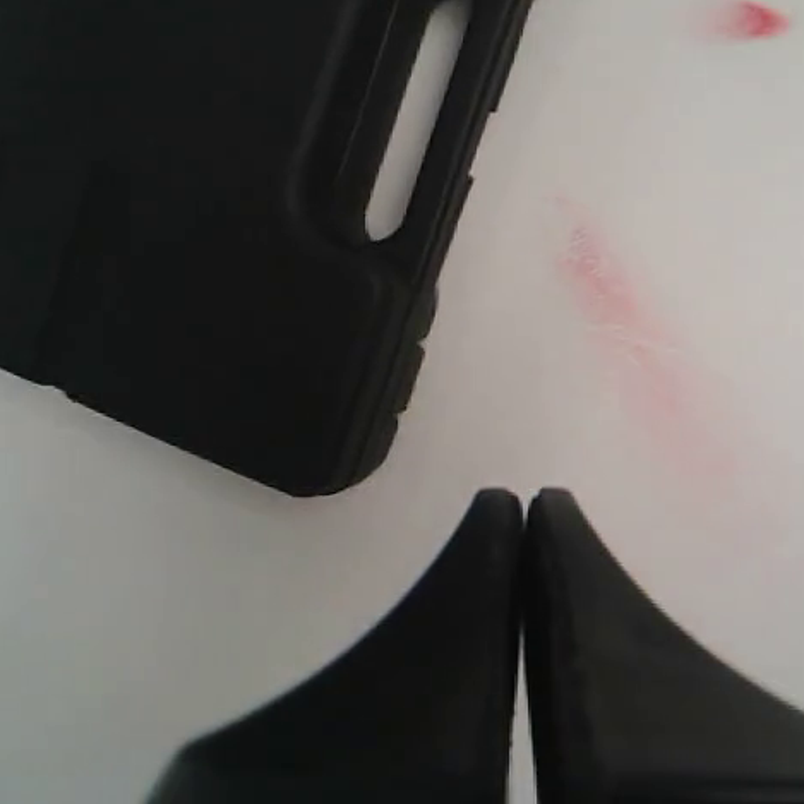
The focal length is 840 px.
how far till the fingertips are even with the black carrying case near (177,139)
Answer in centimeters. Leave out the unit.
18.4
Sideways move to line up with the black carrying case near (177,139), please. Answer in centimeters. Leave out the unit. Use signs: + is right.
-10.8
